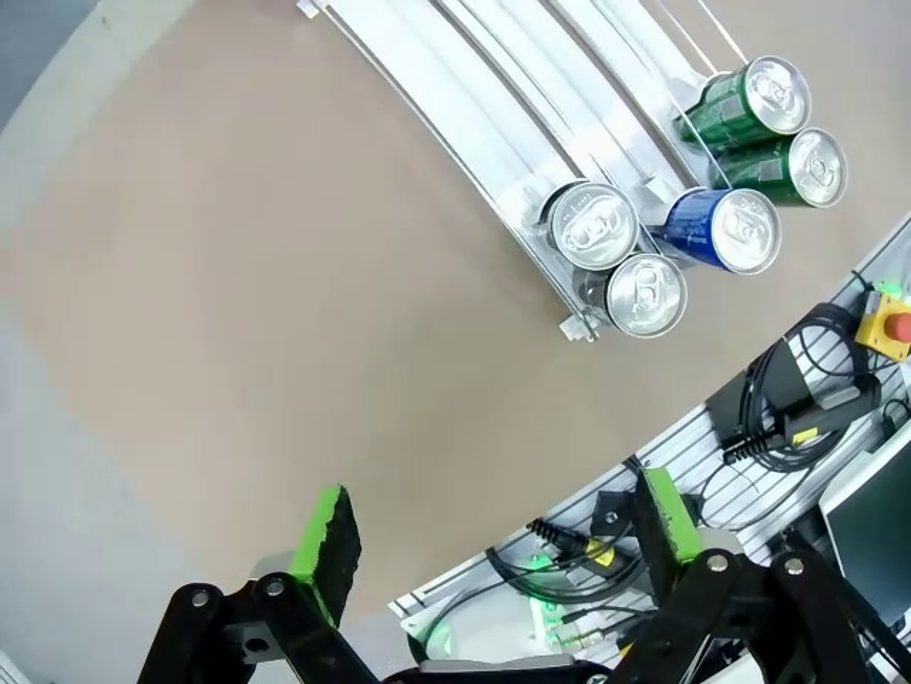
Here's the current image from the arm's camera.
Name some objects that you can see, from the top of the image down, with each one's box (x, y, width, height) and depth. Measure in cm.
metal can rack: [299, 0, 424, 341]; 37.9 cm
green soda can: [675, 56, 136, 95]; 24.7 cm
green soda can: [712, 128, 135, 80]; 25.4 cm
silver soda can: [544, 181, 95, 90]; 28.7 cm
blue soda can: [642, 188, 139, 87]; 26.8 cm
silver soda can: [576, 254, 112, 84]; 29.5 cm

